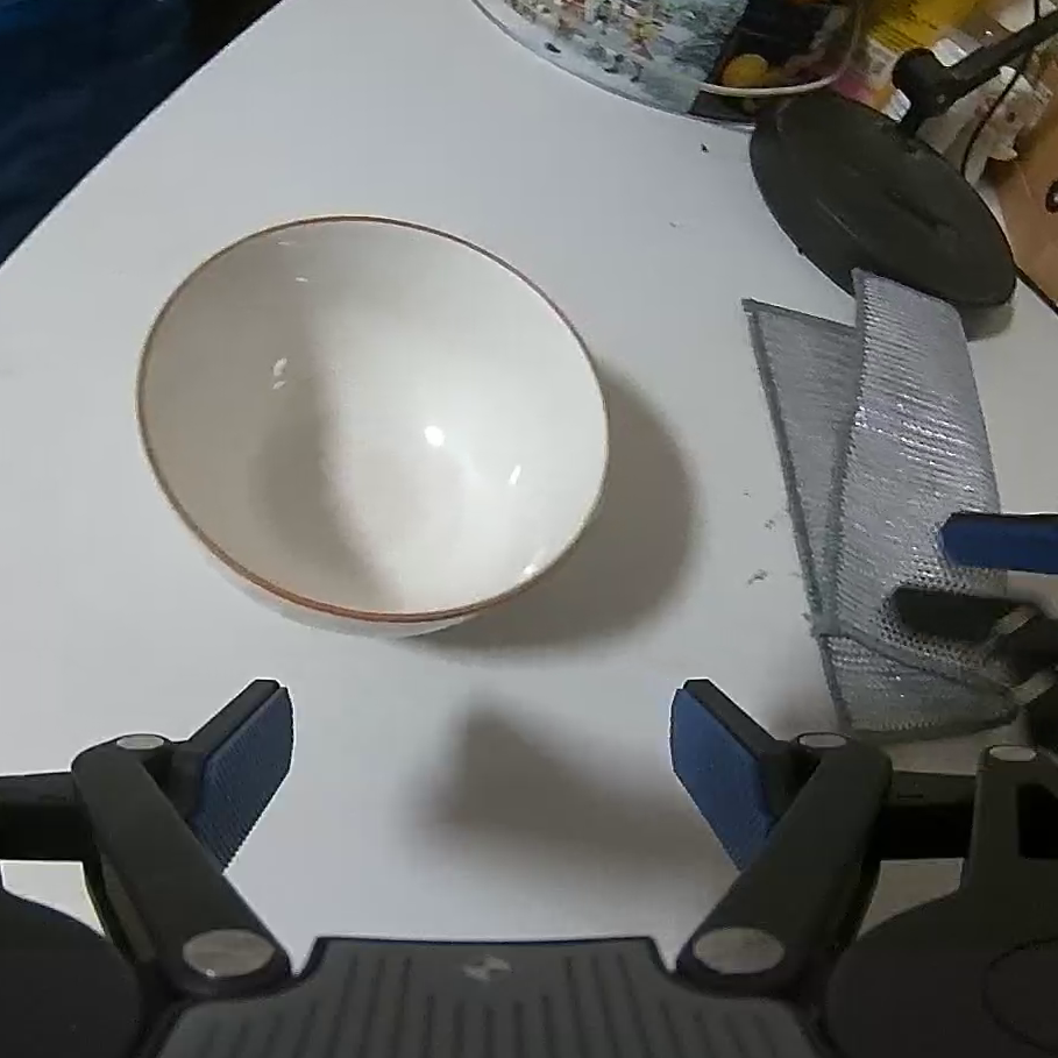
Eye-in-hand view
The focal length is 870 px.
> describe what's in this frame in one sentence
An open gripper with blue finger pads is in front of a white bowl with a brown rim on a white table, with silvery-grey cloths and a round dark base to the right and some clutter behind.
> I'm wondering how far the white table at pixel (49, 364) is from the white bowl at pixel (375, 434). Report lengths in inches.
Between the white bowl at pixel (375, 434) and the white table at pixel (49, 364), the distance is 4.2 inches.
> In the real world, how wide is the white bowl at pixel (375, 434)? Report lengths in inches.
The real-world width of the white bowl at pixel (375, 434) is close to 4.3 inches.
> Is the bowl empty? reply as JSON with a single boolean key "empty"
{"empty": true}
